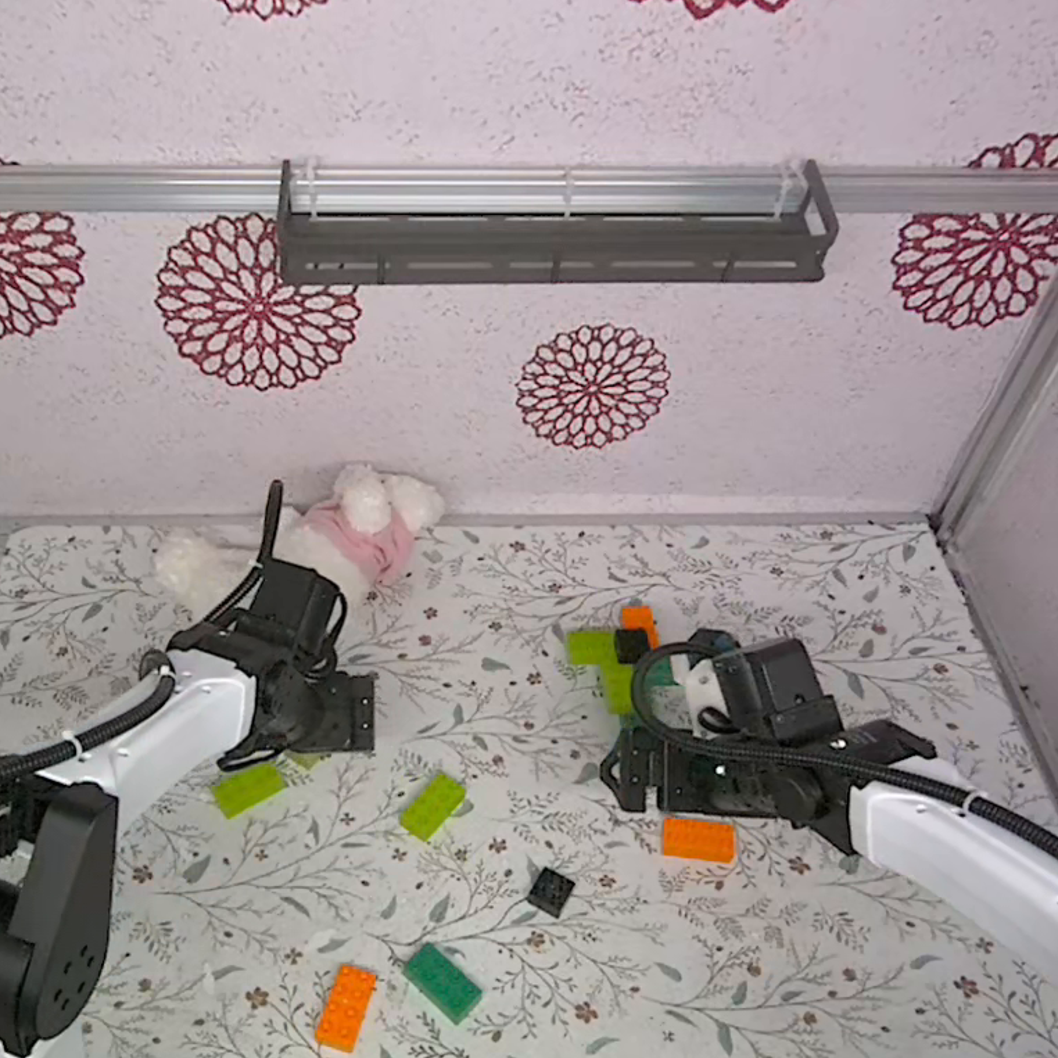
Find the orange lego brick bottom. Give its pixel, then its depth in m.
(340, 1018), 0.856 m
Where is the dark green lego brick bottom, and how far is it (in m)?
(440, 979), 0.877 m
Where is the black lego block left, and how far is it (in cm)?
(551, 892), 92.2 cm
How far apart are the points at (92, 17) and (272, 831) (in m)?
0.719
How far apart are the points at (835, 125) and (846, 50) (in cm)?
6.7
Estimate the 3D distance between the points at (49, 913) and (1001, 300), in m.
1.075
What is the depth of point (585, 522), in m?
1.252
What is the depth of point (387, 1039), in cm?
85.7
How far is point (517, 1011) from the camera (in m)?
0.872
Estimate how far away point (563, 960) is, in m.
0.900
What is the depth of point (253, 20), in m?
0.849
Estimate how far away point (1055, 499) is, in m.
1.090
